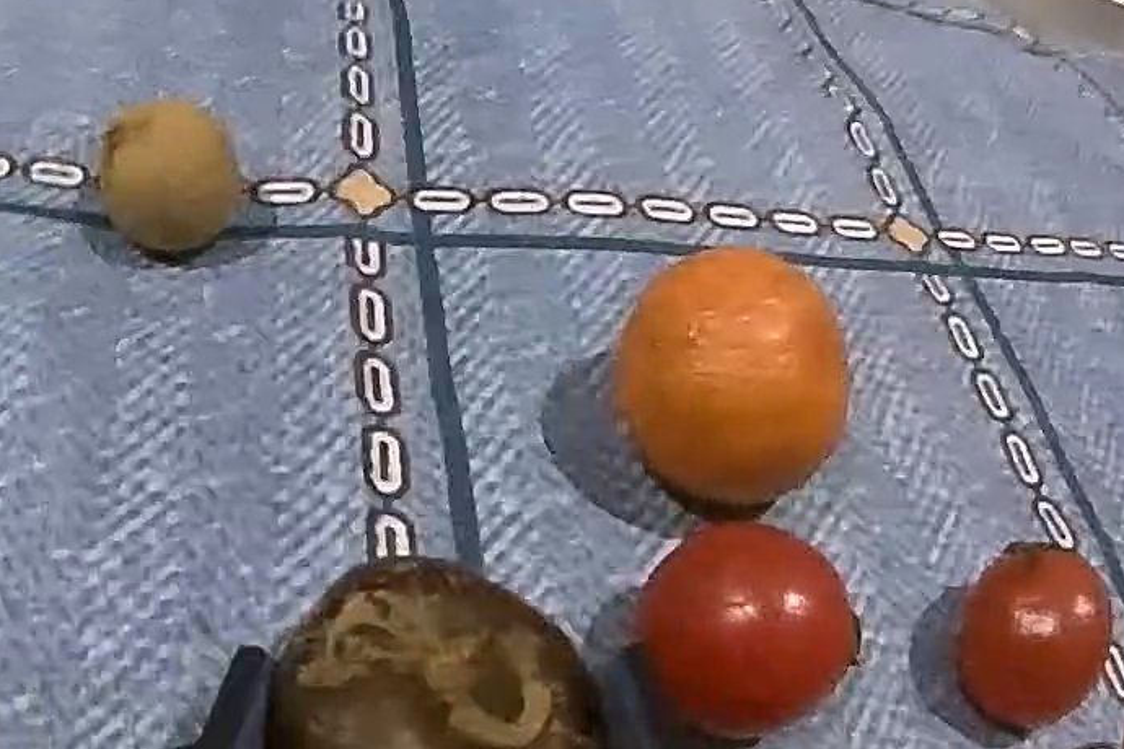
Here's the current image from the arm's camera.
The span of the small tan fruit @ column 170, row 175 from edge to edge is 3cm.
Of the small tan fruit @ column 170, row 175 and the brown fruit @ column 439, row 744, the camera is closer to the brown fruit.
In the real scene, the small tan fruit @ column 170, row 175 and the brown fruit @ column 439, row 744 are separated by 11cm, point to point.
